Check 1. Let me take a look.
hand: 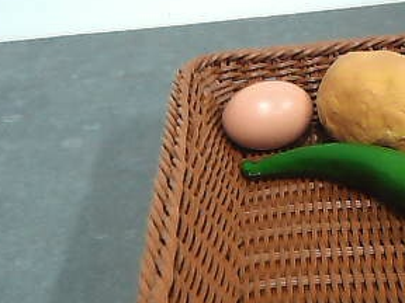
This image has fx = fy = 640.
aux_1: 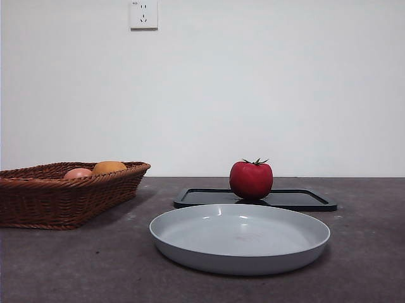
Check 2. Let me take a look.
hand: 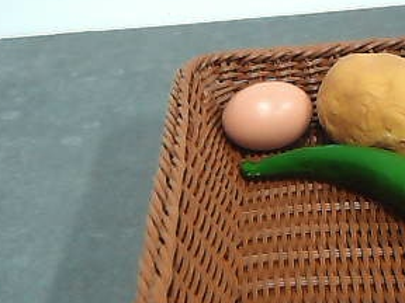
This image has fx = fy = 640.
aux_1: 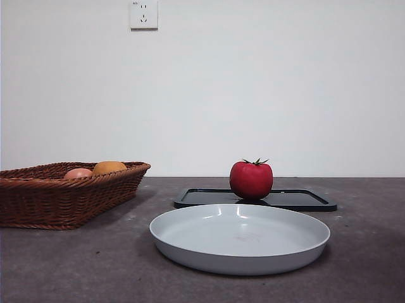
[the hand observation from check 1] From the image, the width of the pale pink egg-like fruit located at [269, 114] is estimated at 0.057 m.
